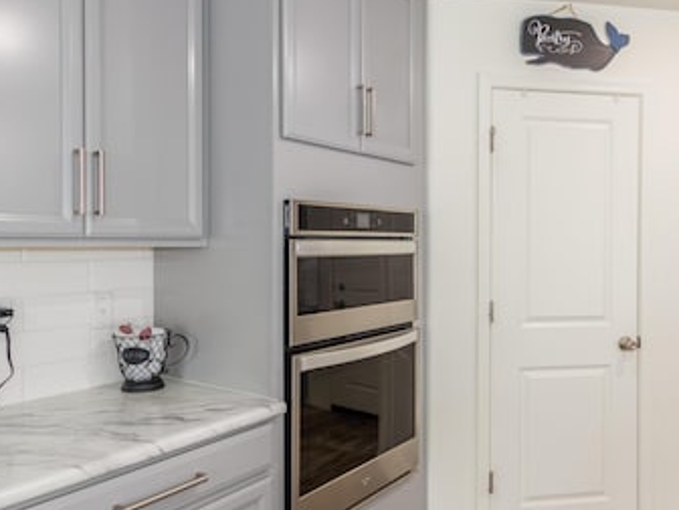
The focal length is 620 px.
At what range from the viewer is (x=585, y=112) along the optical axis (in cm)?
264

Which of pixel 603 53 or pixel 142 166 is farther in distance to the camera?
pixel 603 53

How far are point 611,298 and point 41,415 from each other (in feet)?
7.29

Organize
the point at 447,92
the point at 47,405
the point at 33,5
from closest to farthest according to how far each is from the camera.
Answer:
1. the point at 33,5
2. the point at 47,405
3. the point at 447,92

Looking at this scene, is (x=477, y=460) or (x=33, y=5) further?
(x=477, y=460)

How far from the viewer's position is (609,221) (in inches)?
105

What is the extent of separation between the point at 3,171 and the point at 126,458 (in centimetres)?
74

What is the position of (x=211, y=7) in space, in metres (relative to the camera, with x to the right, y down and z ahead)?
(-0.40, -0.79, 2.01)

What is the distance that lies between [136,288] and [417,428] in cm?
121

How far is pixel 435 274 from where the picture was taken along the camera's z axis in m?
2.57

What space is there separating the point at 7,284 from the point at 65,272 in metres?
0.18

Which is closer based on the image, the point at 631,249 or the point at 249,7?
the point at 249,7

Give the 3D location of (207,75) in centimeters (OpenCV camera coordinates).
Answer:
(-42, -57, 200)

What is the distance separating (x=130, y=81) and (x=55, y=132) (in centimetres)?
28

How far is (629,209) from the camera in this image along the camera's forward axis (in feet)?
8.76

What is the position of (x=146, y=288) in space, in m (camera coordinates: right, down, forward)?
(-0.66, 0.11, 2.20)

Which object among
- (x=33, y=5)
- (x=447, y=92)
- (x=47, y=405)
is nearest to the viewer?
(x=33, y=5)

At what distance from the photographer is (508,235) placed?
2618 mm

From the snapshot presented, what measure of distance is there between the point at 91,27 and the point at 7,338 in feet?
2.97

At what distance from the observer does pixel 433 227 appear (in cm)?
258

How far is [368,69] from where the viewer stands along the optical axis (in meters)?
2.23

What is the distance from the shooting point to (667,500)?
2731 millimetres

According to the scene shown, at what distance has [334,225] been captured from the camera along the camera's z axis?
6.60ft
